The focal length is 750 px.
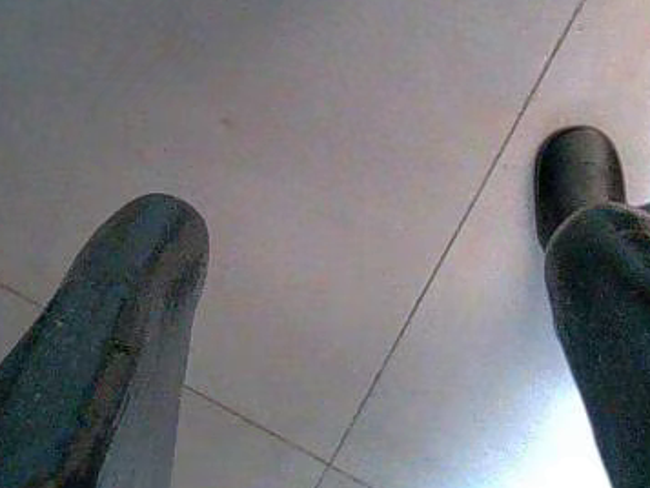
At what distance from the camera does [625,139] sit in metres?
0.591

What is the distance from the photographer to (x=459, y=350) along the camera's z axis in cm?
64.7

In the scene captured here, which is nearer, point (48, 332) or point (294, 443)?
point (48, 332)

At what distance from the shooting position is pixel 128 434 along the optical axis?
68 mm

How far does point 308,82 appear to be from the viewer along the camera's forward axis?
62.8 centimetres

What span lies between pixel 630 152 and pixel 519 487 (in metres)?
0.304

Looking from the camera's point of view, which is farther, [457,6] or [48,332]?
[457,6]

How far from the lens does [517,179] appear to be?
0.611 m

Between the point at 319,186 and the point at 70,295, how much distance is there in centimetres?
57.2

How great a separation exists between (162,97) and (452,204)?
273 millimetres

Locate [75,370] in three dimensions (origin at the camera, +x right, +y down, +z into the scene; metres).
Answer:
(-0.022, 0.011, 0.066)

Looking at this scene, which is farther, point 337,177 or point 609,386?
point 337,177

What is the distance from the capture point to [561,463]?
649mm

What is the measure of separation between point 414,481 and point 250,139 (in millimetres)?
340

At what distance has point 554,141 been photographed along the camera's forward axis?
599mm

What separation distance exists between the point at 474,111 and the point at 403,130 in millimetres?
60

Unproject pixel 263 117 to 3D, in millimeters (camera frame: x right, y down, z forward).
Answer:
(-54, -110, 644)

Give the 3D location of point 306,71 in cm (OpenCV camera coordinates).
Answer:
(-1.6, -14.7, 62.6)

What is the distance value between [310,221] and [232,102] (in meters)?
0.124

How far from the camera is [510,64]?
592mm

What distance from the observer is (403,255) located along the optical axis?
2.110 feet
